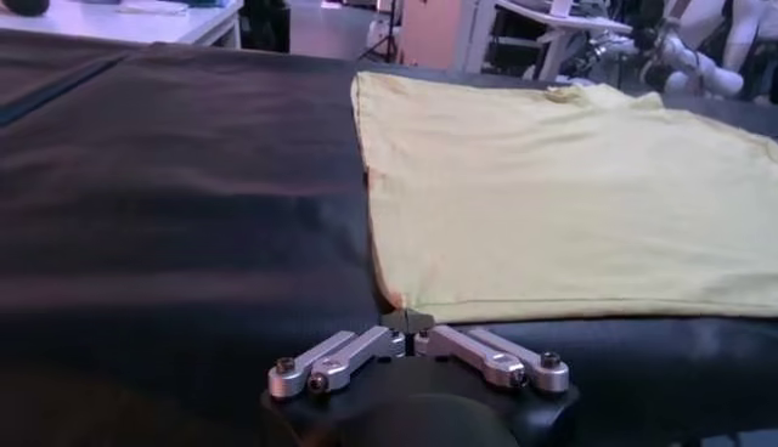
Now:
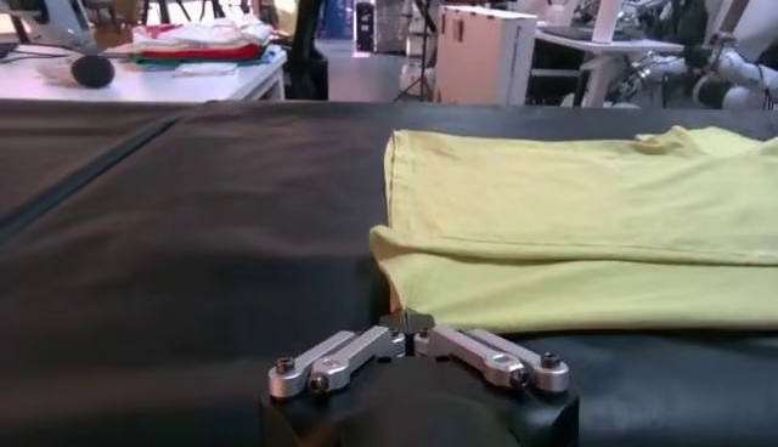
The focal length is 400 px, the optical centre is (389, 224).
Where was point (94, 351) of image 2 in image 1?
[39, 266]
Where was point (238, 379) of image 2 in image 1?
[173, 291]
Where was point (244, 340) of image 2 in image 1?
[181, 262]
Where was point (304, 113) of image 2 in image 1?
[256, 64]
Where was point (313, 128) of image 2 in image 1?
[262, 78]
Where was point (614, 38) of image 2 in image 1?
[571, 13]
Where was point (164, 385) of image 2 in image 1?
[106, 294]
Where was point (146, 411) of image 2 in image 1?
[89, 312]
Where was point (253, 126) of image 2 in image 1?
[201, 73]
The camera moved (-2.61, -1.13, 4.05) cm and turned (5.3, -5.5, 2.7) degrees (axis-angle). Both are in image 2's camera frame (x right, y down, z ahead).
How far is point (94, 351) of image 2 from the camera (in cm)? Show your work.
Same point in image 1: (39, 266)
Lens distortion: small
With the camera's turn undone = (39, 266) rotated by (-5.3, 5.5, -2.7) degrees = (100, 314)
Shift in y = 314 - 351 = -37 px
Pixels from centre = 314 - 224 = 90 px
Depth = (focal length * move down - pixels from centre * move ahead) / shift = (400 * (-1.13) - 90 * 4.05) / (-37) = (-452 - 364.5) / (-37) = -816.5 / (-37) = 22.1 cm
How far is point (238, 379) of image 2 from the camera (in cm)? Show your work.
Same point in image 1: (173, 291)
Lens distortion: small
With the camera's turn undone = (173, 291) rotated by (-5.3, 5.5, -2.7) degrees = (221, 335)
Shift in y = 335 - 379 = -44 px
Pixels from centre = 335 - 224 = 111 px
Depth = (focal length * move down - pixels from centre * move ahead) / shift = (400 * (-1.13) - 111 * 4.05) / (-44) = (-452 - 449.55) / (-44) = -901.55 / (-44) = 20.5 cm
